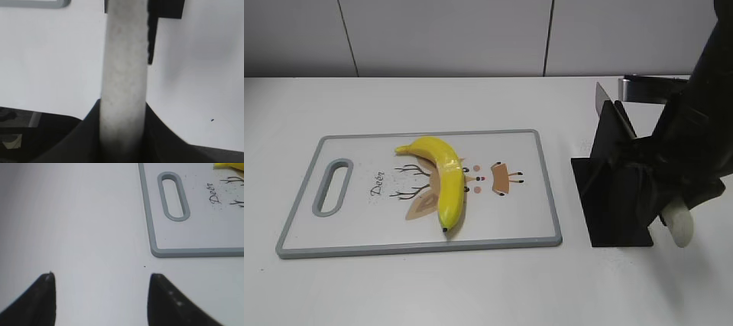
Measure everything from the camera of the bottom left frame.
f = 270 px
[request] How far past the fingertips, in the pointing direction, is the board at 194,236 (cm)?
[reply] About 26.5 cm.
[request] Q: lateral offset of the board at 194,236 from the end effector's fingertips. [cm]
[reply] 13.9 cm right, roughly.
